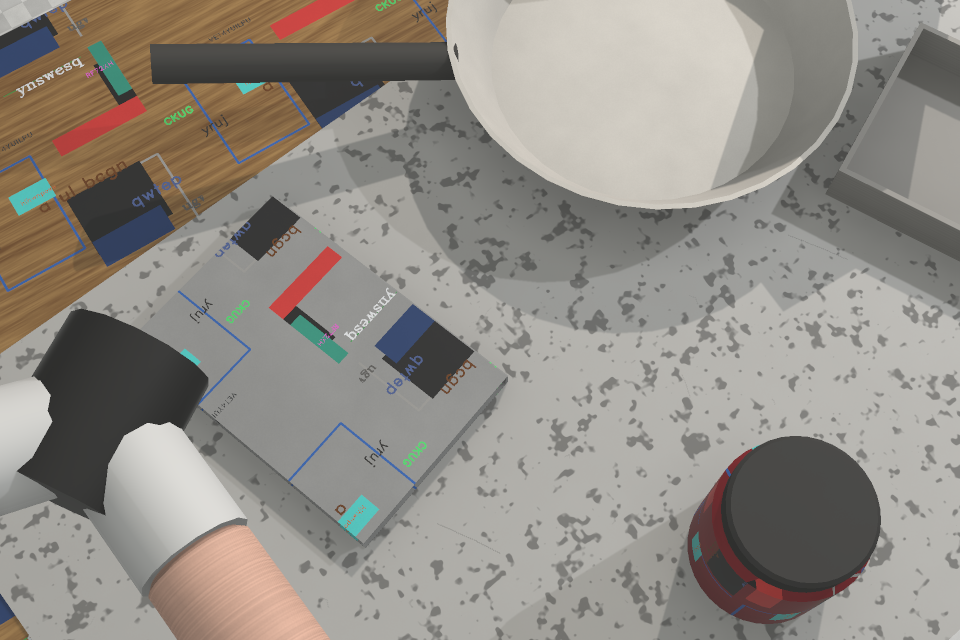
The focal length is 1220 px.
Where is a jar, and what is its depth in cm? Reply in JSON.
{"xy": [784, 530], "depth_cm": 54.9}
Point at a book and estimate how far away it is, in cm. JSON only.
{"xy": [325, 368], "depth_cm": 66.5}
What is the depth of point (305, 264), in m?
0.689
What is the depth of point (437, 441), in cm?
65.0
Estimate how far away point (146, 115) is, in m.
0.739
